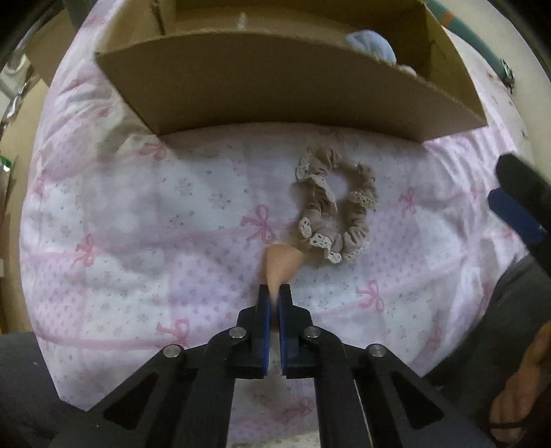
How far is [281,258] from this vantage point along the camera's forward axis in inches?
4.81

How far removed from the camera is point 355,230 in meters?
0.13

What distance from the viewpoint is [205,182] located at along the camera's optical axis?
12.1 cm

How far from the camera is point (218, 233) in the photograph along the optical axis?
12.2cm

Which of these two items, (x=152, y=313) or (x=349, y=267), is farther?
(x=349, y=267)

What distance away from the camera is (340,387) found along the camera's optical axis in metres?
0.05

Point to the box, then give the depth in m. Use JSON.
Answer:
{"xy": [275, 86], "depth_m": 0.091}

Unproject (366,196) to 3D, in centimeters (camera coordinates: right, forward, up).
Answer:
(6.4, 13.3, 2.6)

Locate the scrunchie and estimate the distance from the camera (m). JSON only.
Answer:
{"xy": [335, 206], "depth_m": 0.129}

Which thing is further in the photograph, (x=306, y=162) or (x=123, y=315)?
(x=306, y=162)

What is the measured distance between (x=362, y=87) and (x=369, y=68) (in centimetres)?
1.9

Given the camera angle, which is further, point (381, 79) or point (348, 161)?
point (348, 161)

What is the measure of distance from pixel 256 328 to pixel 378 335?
9.6cm

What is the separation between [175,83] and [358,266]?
0.508ft

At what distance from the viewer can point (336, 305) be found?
12.8 cm

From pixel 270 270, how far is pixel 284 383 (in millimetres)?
68

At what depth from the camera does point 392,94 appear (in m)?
0.09

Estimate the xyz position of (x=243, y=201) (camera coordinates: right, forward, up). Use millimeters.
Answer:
(-18, 126, 20)

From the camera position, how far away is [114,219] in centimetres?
10.8
